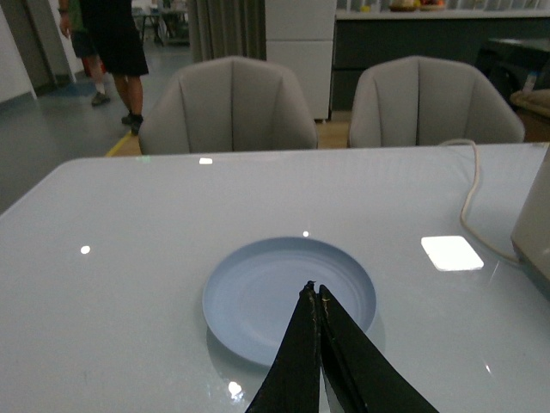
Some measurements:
Estimate the distance between the camera and the spot at pixel x=215, y=342. Use millimeters. 363 mm.
In this image, which is closer: the spot at pixel x=321, y=161 or the spot at pixel x=123, y=395? The spot at pixel x=123, y=395.
I want the one farther from the camera, the spot at pixel x=385, y=100 or the spot at pixel x=106, y=277. The spot at pixel x=385, y=100.
Give the depth of the spot at pixel x=477, y=193 relative to the camera. Use millimeters. 623 mm.
